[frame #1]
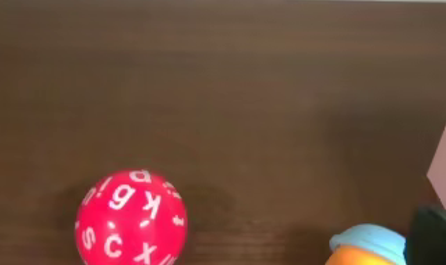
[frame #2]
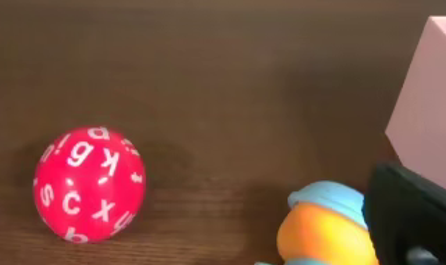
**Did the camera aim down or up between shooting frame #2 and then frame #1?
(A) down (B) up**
B

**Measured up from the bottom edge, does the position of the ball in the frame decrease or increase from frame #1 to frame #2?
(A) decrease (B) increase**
B

